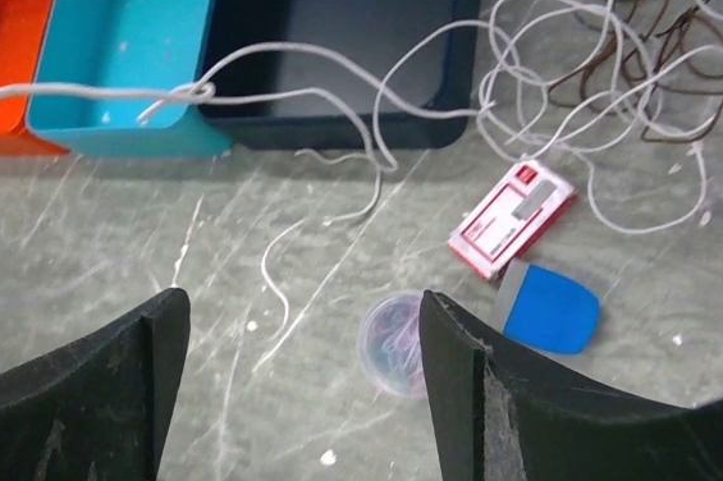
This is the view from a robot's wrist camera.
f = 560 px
(1) How far must I push the gripper forward so the fingertips line up with the navy bin at <374, 7> in inches?
Solution: 12.4 inches.
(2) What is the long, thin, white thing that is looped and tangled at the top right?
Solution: White cord or string
(3) How far left or right should I steer the arm to line up with the spot at <515, 218> in inches?
Solution: 4.6 inches to the right.
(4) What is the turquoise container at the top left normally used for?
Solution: It is normally used for holding or sorting small items.
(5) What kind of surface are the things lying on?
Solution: They are on a grey surface with white streaks and specks, a bit like marble.
(6) Should the jaws be shifted right to match up with the navy bin at <374, 7>?
Solution: Yes.
